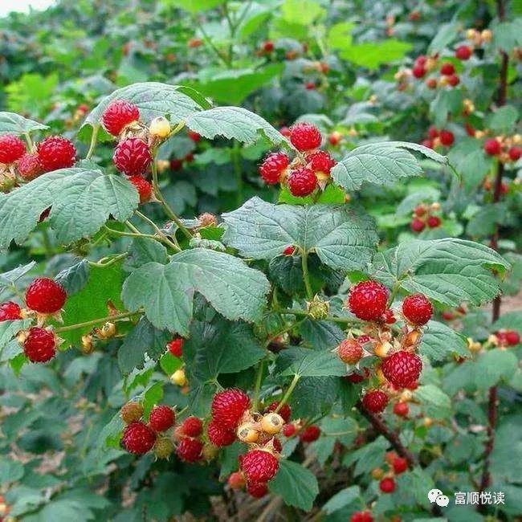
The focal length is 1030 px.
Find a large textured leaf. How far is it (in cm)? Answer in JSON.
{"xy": [303, 231], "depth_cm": 41.9}
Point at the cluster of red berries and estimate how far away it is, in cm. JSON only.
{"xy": [301, 165], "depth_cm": 42.2}
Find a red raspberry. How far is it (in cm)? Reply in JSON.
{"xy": [401, 368], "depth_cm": 37.7}
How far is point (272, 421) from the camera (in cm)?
38.0
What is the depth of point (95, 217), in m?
0.369
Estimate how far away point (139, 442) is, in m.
0.423
